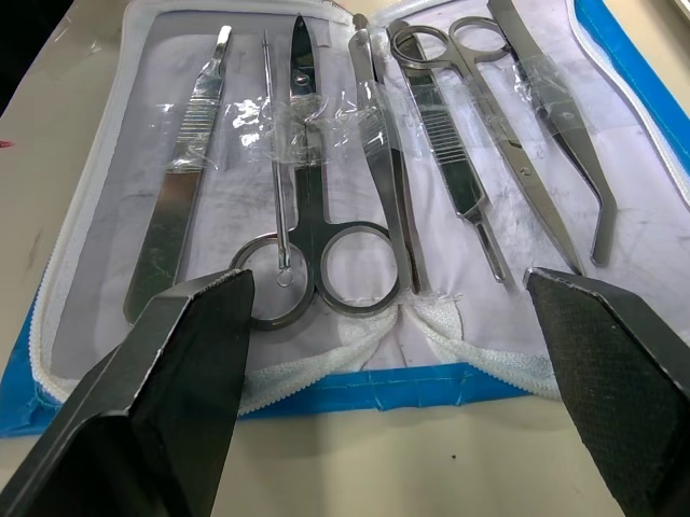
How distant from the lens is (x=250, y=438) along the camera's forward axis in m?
0.09

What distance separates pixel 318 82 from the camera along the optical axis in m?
0.15

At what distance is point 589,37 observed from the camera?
160 millimetres

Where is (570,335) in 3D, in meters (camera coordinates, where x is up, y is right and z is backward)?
(-0.017, 0.047, -0.087)

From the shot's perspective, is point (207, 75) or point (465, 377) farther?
point (207, 75)

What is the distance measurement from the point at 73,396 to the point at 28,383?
0.05m

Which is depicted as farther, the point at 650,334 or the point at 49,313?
the point at 49,313

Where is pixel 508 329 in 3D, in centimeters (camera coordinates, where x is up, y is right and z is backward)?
(-1.7, 3.6, -9.4)

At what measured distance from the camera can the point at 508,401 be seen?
0.09 metres

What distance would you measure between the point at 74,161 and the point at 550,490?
15.4 centimetres

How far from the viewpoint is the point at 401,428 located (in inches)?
3.45

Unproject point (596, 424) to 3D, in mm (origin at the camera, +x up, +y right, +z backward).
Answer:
(-32, 47, -79)

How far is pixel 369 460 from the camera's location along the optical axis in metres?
0.09

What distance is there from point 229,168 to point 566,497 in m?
0.12

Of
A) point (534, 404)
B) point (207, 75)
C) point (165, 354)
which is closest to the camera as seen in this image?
point (165, 354)

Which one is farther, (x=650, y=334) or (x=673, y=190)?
(x=673, y=190)

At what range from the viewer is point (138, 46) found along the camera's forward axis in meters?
0.16

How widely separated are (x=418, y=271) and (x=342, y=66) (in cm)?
8.6

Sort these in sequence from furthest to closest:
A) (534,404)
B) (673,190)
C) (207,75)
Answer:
(207,75) → (673,190) → (534,404)

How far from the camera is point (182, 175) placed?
0.13 m

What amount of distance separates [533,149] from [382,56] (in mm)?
65

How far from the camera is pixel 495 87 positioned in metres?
0.14

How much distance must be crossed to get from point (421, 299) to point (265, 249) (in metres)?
0.04
